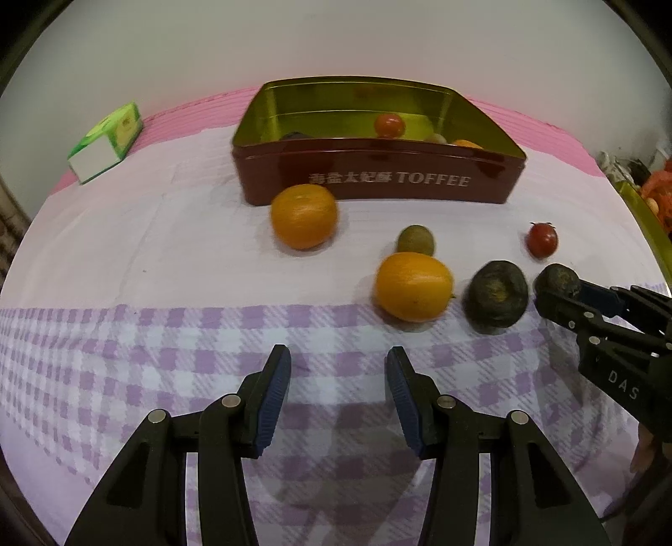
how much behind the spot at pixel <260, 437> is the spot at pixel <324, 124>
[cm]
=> 17.9
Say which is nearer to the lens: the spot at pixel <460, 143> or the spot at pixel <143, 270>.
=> spot at pixel <143, 270>
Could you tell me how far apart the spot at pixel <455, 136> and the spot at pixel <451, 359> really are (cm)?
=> 26.3
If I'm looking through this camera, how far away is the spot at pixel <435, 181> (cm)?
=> 16.7
